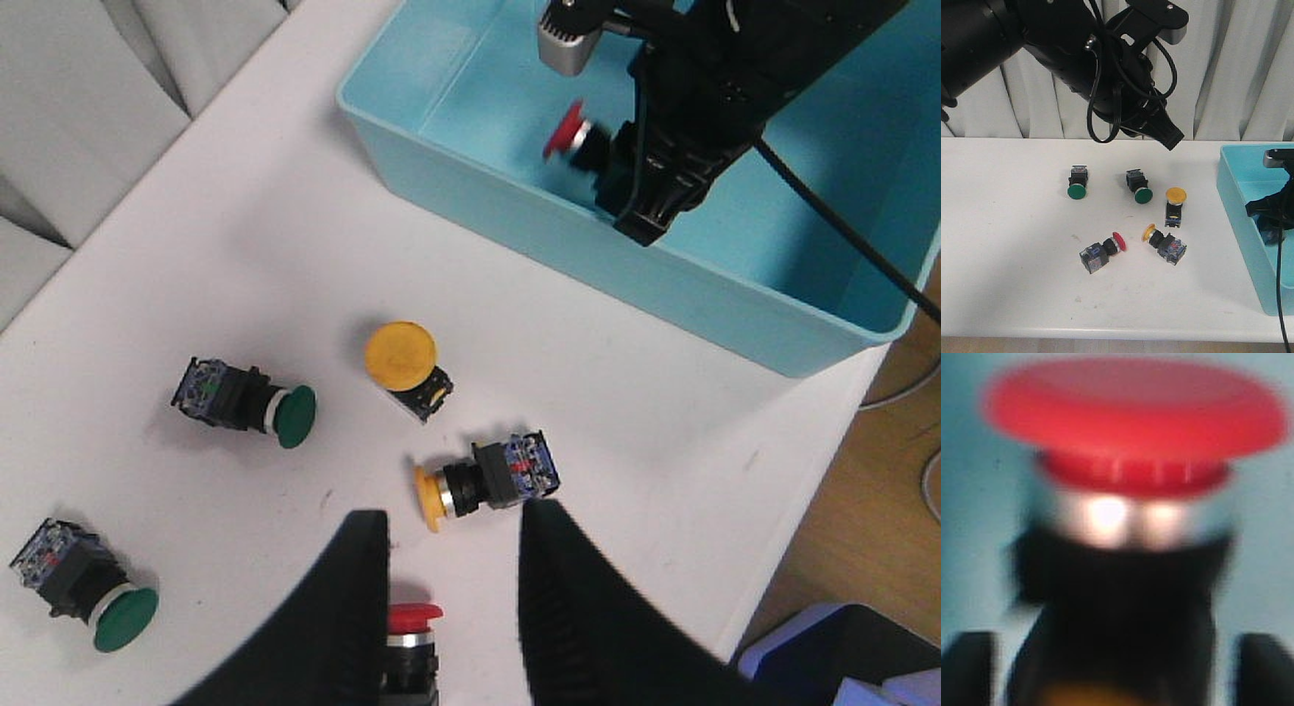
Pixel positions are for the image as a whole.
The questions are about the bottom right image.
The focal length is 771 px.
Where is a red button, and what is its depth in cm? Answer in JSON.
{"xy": [1134, 411], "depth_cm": 14.3}
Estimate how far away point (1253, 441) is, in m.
0.159
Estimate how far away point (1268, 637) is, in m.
0.114
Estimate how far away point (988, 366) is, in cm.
17.3
